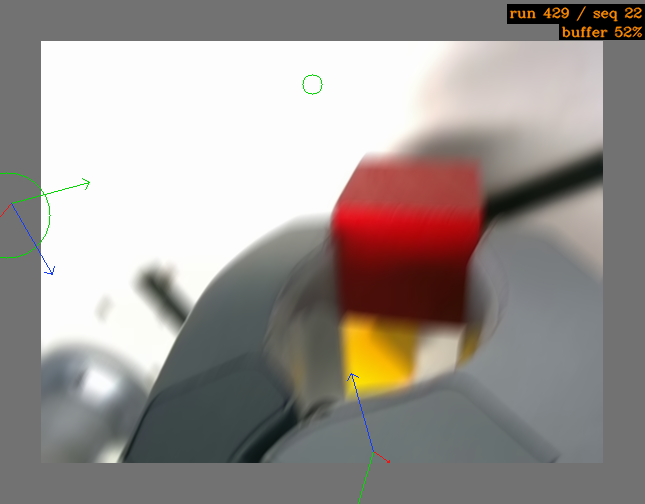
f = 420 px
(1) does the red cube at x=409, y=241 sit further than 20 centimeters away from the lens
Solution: No.
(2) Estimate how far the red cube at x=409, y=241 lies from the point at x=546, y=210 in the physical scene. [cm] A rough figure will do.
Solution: 13
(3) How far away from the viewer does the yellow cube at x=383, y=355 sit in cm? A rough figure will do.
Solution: 22
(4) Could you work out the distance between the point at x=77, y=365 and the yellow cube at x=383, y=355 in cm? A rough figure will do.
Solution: 24
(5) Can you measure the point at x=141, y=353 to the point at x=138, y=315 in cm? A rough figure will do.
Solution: 4
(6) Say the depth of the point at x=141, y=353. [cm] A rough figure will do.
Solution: 31
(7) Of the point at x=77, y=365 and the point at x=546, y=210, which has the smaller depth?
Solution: point at x=546, y=210
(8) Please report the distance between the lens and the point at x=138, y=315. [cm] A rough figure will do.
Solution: 29
